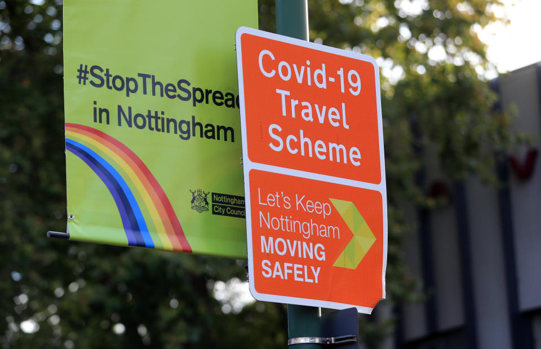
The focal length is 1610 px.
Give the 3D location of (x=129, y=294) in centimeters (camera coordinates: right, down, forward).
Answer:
(-234, 199, 2684)

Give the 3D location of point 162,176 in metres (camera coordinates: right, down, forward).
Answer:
(-0.57, 0.01, 8.41)

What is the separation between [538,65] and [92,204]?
23319 mm

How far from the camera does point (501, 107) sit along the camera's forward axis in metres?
31.8

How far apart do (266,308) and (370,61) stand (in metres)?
27.4

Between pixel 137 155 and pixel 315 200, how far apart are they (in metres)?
0.95

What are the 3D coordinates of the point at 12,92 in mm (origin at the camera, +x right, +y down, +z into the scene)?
(-3944, -1256, 24609)

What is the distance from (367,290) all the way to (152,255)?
15.3 m

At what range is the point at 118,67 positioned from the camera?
28.1ft

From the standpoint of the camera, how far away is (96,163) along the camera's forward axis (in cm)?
808

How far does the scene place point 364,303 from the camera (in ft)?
27.5

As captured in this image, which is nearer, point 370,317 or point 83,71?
point 83,71

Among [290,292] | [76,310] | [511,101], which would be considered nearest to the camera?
[290,292]

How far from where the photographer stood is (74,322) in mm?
28203

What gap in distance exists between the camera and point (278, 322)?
36.3 meters

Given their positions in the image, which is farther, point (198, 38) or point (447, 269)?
point (447, 269)

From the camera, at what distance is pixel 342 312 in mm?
7957

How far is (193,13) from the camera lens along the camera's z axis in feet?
30.4

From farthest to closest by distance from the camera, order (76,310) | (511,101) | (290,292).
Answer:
(511,101) > (76,310) > (290,292)

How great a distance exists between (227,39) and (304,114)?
0.87 meters

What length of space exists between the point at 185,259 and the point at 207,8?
563 inches

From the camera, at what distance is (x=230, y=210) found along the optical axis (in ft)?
28.5
